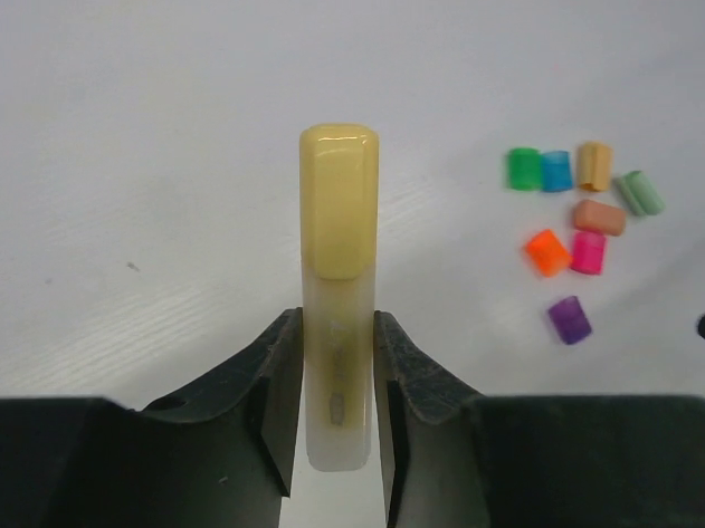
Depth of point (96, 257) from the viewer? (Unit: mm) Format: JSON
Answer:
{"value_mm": 260}
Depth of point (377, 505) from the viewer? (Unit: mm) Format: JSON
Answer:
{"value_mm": 284}
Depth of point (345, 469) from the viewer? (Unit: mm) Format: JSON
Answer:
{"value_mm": 153}
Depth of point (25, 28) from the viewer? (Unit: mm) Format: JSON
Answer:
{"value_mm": 268}
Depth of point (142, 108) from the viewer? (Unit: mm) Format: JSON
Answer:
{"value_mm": 280}
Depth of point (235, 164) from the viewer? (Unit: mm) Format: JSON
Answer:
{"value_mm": 290}
